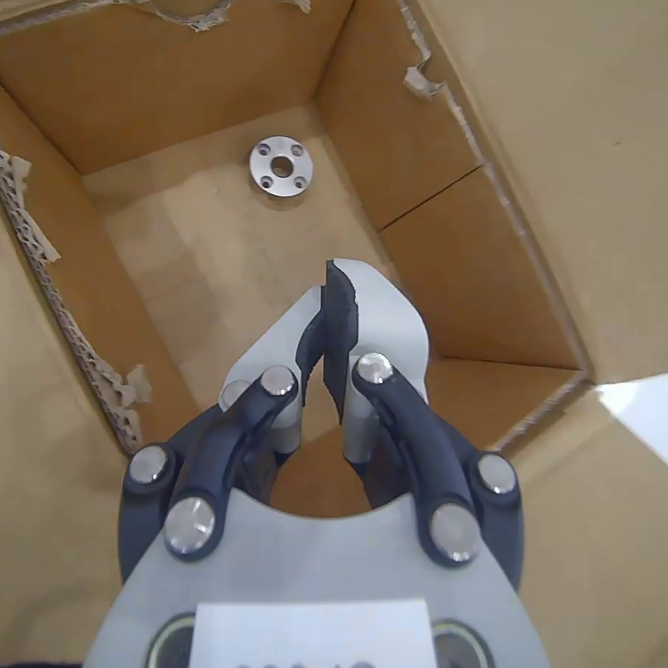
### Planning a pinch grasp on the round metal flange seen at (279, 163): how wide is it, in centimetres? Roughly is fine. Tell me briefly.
I'd put it at 6cm.

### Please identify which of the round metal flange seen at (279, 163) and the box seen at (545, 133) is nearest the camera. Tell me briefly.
It looks like the box is nearer.

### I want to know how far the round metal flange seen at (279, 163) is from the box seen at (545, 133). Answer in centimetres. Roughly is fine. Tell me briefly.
My estimate is 21cm.

